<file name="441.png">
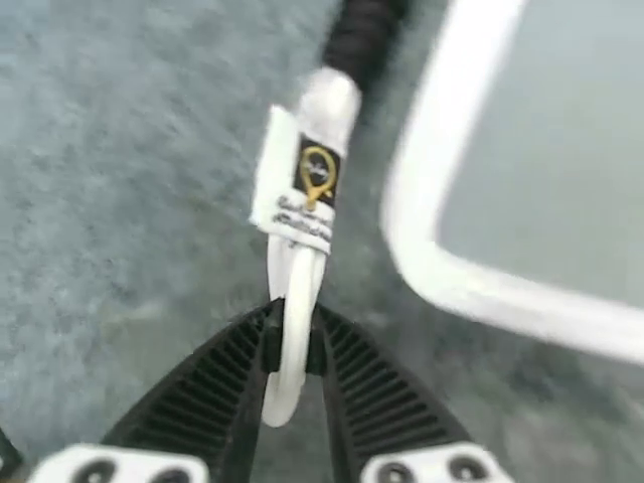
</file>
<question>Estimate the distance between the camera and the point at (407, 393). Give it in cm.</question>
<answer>9.5 cm</answer>
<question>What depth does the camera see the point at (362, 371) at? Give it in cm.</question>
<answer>10.2 cm</answer>
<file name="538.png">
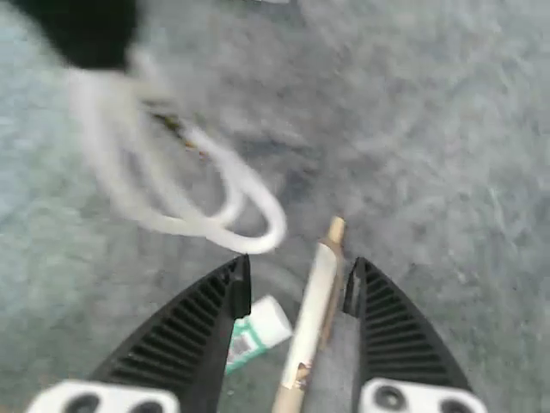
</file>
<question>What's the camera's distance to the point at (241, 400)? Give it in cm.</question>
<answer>17.7 cm</answer>
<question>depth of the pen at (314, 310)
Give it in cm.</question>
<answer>17.5 cm</answer>
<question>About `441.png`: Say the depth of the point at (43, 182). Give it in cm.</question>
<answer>13.4 cm</answer>
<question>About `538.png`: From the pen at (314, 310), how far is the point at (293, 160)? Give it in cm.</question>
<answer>7.2 cm</answer>
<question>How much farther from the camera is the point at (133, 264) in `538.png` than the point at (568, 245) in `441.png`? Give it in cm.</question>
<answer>5.0 cm</answer>
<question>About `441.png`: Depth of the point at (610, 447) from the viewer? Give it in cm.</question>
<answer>14.9 cm</answer>
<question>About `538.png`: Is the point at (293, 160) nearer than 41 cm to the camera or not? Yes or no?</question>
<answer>yes</answer>
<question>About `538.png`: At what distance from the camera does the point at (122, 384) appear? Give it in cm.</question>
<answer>7.7 cm</answer>
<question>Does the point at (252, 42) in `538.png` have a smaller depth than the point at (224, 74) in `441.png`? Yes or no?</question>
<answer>no</answer>
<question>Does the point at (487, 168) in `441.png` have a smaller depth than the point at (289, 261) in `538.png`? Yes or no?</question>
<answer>yes</answer>
